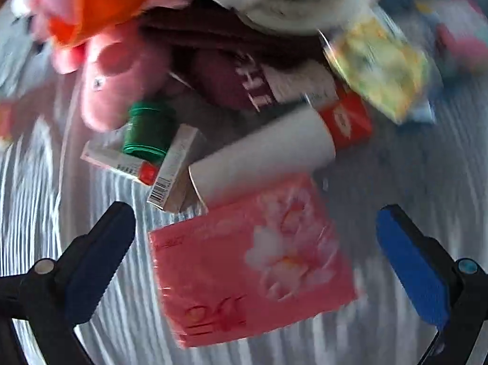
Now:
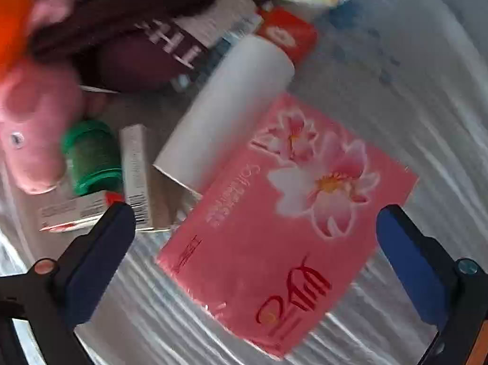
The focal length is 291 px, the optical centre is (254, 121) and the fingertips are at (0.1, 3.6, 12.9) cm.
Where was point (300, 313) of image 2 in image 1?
[214, 328]
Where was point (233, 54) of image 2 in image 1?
[291, 119]
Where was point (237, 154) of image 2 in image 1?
[246, 199]
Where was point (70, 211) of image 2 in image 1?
[111, 158]
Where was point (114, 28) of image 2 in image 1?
[215, 43]
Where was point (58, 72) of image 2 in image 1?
[155, 51]
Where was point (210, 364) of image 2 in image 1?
[139, 321]
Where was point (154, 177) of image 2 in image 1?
[185, 174]
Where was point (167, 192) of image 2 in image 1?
[190, 189]
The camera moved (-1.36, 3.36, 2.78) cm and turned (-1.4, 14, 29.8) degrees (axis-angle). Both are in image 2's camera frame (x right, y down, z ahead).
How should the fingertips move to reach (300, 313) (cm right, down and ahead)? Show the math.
Same point in image 1: (214, 328)
Lens distortion: too large to triangulate
Estimated depth ≈ 10.7 cm
Right of the camera ≈ 2.0 cm
Down from the camera ≈ 8.5 cm
Offset = (right, down, depth) − fingertips = (2.0, 8.5, 10.7) − (0.1, 3.6, 12.9) = (1.9, 4.9, -2.2) cm
Between the fingers? no
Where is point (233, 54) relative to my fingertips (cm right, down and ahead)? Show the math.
Same point in image 1: (291, 119)
Lens distortion: small
With the camera's turn undone = (291, 119) rotated by (1.4, -14, -29.8) degrees = (215, 112)
Disparity in y = 112 − 54 = 58 px
Pixels from centre = 112 − 121 = -9 px
Depth = (focal length × move down − pixels from centre × move ahead) / disparity = (291 × 3.36 − (-9) × 2.78) / 58 = (977.76 − (-25.02)) / 58 = 1002.78 / 58 = 17.3 cm
Right of the camera = (x − centre x) × depth / focal length = (233 − 254) × 17.3 / 291 = -1.2 cm
Down from the camera = (y − centre y) × depth / focal length = (54 − 121) × 17.3 / 291 = -4.0 cm
Offset = (right, down, depth) − fingertips = (-1.2, -4.0, 17.3) − (0.1, 3.6, 12.9) = (-1.3, -7.6, 4.4) cm
Between the fingers? no
